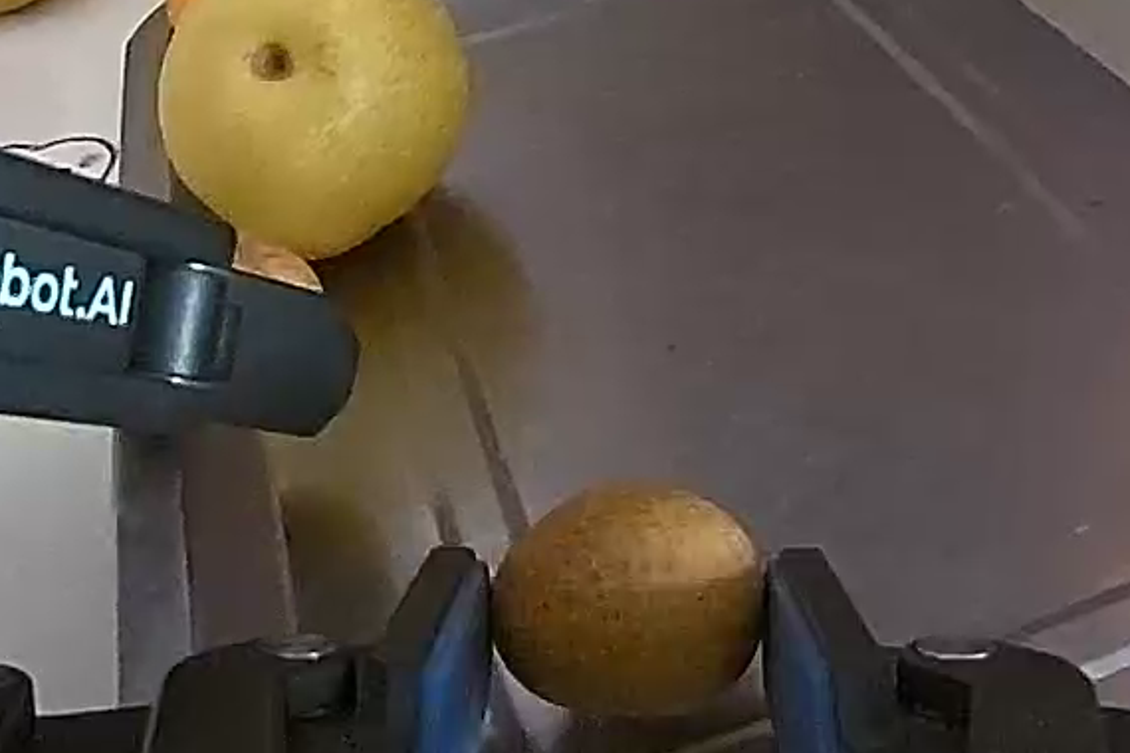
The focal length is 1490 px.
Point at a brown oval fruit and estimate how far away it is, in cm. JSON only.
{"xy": [631, 601], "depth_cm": 12.8}
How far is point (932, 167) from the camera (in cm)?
25.6
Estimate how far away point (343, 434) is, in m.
0.218
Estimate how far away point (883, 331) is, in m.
0.222
